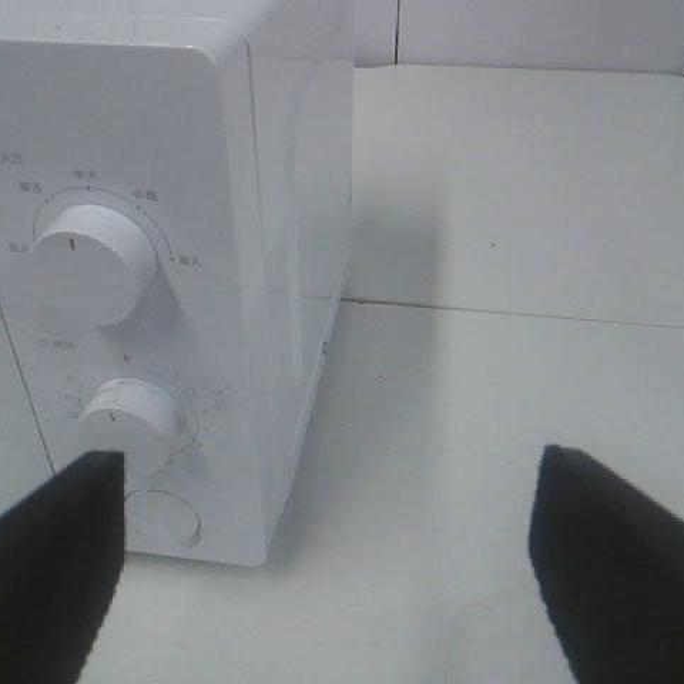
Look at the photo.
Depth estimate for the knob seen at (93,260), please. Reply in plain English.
Seen from the camera, the knob seen at (93,260) lies at a depth of 224 mm.

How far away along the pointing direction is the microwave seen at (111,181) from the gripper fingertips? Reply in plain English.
The forward distance from the fingertips along the approach axis to the microwave is 126 mm.

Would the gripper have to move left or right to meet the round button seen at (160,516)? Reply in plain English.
To reach the round button seen at (160,516), the hand has to go left.

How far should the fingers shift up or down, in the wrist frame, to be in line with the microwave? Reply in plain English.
The vertical component of the microwave's offset from the gripper axis, in the wrist image, is 31 mm up.

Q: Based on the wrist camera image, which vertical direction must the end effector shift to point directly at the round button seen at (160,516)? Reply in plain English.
In this camera frame, the fingers aim at the round button seen at (160,516) once they move down.

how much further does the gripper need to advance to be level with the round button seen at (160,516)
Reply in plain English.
Only counting the approach direction, the round button seen at (160,516) is forward of the fingertip plane by 166 mm.

